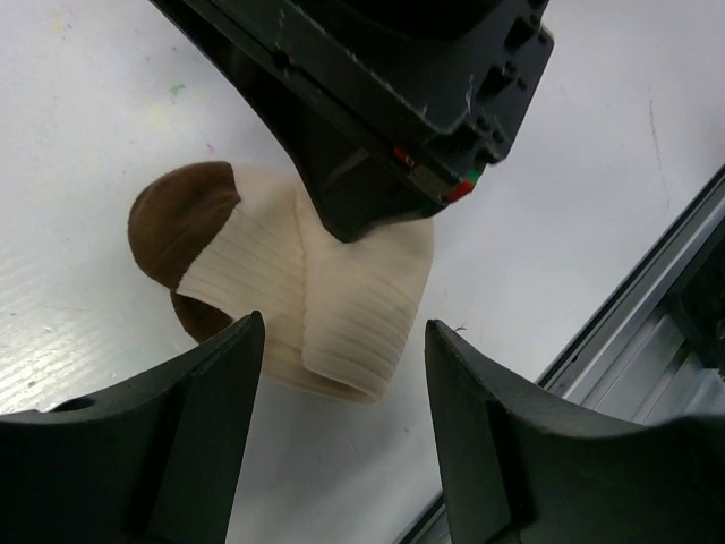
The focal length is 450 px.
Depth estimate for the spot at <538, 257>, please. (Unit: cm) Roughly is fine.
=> 25 cm
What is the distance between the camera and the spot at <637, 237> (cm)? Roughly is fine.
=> 29 cm
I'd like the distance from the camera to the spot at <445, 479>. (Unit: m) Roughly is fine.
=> 0.11 m
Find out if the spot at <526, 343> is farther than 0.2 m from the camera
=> yes
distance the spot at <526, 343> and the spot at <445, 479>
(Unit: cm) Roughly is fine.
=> 14 cm
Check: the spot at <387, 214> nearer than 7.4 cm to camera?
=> no
